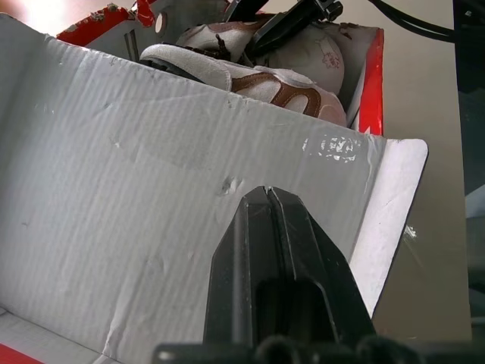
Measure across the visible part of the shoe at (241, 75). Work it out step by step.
True size ≈ 11.8 cm
Edge pixels: (148, 47), (341, 105)
Apparent size = √((341 − 148)² + (105 − 47)²) = 202 px
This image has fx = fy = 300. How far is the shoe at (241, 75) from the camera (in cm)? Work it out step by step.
Depth = focal length × true size ÷ apparent size = 300 × 11.8 ÷ 202 = 17.5 cm
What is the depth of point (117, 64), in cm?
14.1
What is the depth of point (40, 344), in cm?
12.5
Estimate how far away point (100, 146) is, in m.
0.134
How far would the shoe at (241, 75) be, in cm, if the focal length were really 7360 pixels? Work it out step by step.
Depth = focal length × true size ÷ apparent size = 7360 × 11.8 ÷ 202 = 429.9 cm
